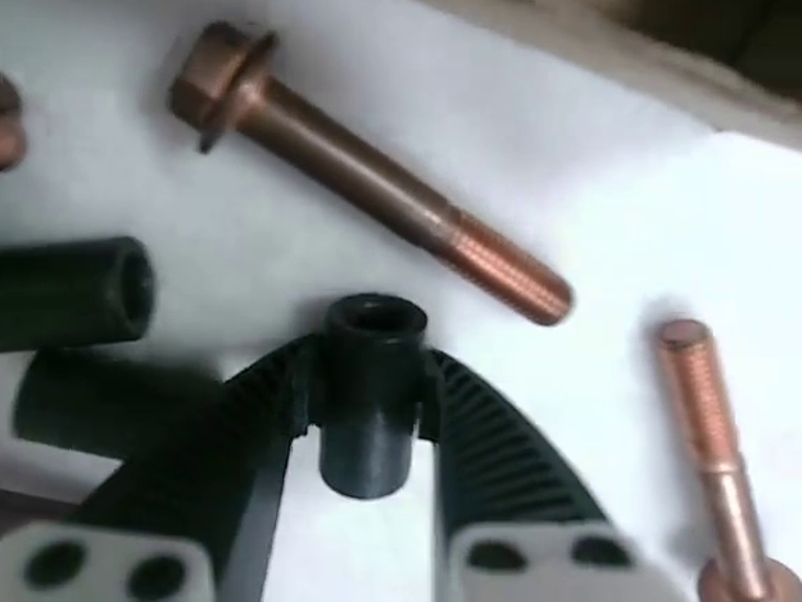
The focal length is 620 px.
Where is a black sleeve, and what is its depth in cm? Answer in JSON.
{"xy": [369, 420], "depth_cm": 11.8}
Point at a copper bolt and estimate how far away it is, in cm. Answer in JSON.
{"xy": [358, 174], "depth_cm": 10.3}
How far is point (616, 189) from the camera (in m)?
0.114
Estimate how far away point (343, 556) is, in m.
0.158
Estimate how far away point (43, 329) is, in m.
0.113
